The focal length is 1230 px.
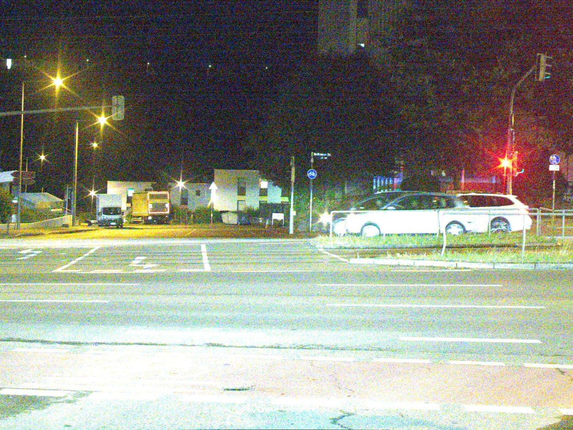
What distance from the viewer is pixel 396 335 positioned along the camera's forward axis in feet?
45.9

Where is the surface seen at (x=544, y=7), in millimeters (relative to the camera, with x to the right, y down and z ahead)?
(11805, -9430, 56241)

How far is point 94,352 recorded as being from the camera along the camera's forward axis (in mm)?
12072

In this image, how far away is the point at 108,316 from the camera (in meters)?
15.3

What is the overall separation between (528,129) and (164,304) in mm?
37286

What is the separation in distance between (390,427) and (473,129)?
43.4 metres

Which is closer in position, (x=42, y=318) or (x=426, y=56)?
(x=42, y=318)

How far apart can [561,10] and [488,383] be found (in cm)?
4544

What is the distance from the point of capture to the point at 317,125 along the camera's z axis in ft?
193

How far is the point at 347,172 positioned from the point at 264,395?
166 ft

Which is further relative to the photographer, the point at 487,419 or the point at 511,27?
the point at 511,27

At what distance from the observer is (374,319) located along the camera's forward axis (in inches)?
608

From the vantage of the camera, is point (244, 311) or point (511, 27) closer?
point (244, 311)

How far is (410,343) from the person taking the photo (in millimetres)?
13226

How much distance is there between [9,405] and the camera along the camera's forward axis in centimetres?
885

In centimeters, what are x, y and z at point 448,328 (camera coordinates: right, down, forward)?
(194, 134, 1468)

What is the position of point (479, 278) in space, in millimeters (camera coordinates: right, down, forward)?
(3398, 1108, 21634)

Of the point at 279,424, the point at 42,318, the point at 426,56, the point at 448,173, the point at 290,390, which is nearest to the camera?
the point at 279,424

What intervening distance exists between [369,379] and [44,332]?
15.2ft

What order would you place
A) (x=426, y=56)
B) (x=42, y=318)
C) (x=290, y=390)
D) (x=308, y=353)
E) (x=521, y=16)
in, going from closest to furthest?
(x=290, y=390), (x=308, y=353), (x=42, y=318), (x=426, y=56), (x=521, y=16)

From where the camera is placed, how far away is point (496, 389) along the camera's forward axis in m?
10.2

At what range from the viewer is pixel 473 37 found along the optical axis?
63.4 m

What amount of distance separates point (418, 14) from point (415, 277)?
33.9 m
